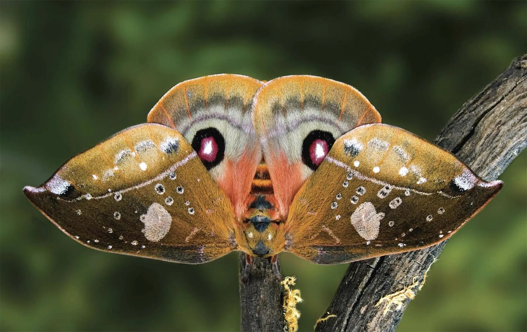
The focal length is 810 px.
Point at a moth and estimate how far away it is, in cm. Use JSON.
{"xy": [263, 177], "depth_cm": 19.5}
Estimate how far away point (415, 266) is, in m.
0.203
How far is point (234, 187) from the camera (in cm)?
19.4
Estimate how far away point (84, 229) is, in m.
0.184
